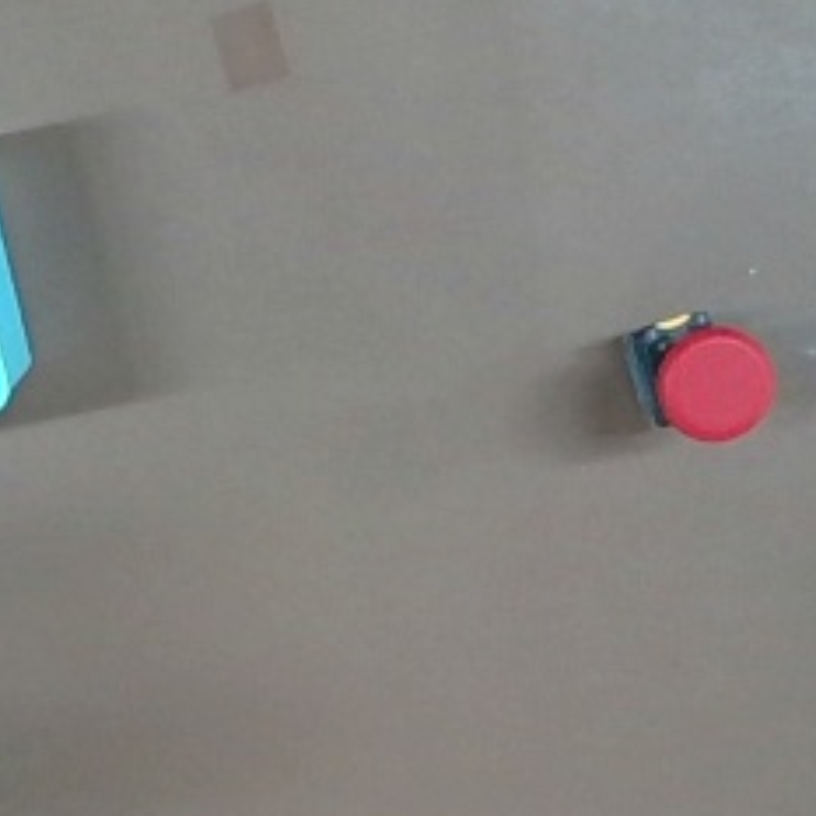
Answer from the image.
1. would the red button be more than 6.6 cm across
no
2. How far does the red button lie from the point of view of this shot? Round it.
45 cm
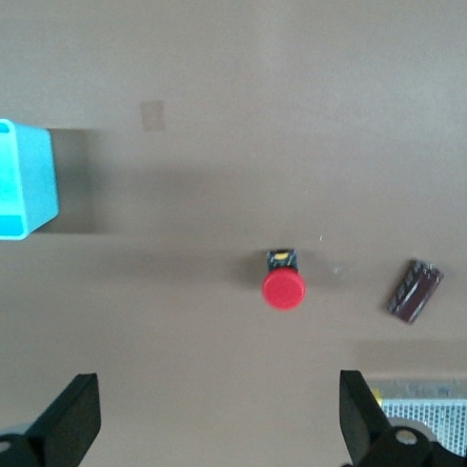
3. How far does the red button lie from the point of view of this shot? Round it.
36 cm
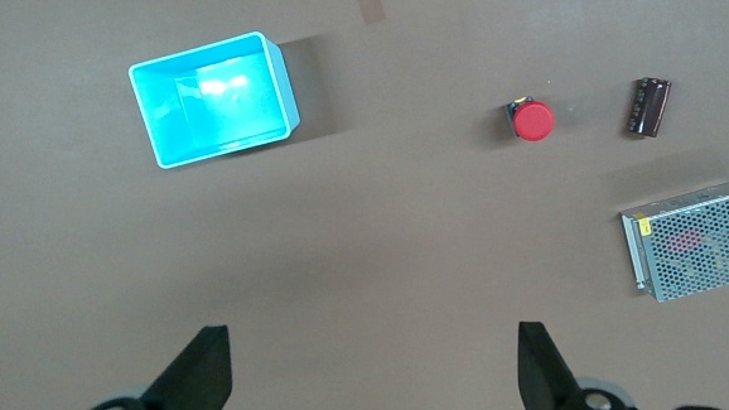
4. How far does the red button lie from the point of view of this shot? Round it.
47 cm
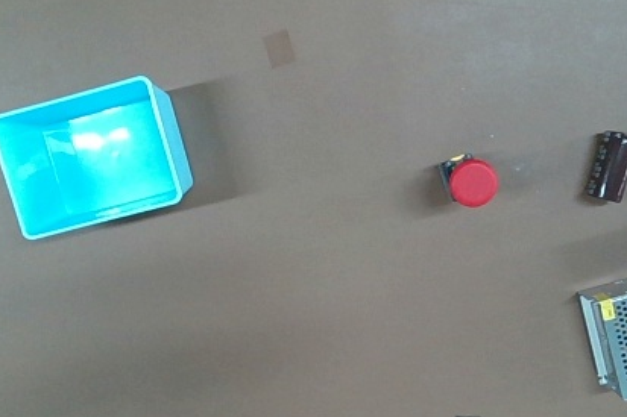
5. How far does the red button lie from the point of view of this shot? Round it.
47 cm
